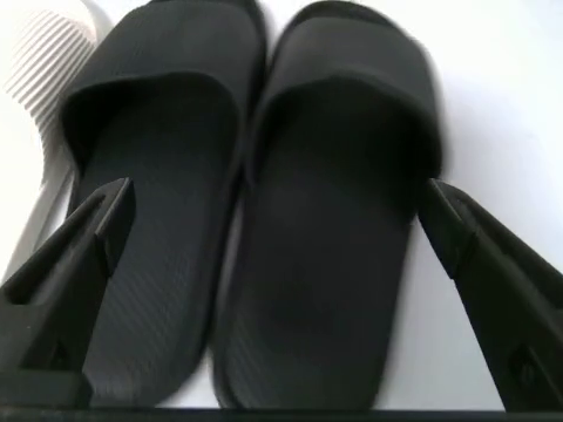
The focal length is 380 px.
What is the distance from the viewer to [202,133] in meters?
0.20

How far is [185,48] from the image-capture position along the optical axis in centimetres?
19.2

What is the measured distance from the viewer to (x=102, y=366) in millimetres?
170

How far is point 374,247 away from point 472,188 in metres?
0.10

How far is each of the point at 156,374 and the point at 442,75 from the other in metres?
0.26

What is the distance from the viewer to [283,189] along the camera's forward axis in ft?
0.62

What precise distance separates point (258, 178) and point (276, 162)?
0.040 feet

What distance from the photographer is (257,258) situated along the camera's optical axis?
7.12 inches

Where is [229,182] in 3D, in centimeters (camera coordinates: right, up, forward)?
(-2.7, 1.5, 19.4)

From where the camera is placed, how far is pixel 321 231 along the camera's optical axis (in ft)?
0.61

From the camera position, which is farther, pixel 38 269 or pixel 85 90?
pixel 85 90

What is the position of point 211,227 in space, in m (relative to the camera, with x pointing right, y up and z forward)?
(-0.035, -0.008, 0.189)

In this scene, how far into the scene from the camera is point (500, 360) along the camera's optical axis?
0.293 feet

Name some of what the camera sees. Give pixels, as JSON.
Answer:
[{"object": "black rubber slippers", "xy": [326, 223]}]

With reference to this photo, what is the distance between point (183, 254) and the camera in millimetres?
183

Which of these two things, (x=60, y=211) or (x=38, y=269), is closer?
(x=38, y=269)

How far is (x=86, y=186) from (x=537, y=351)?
0.20 m
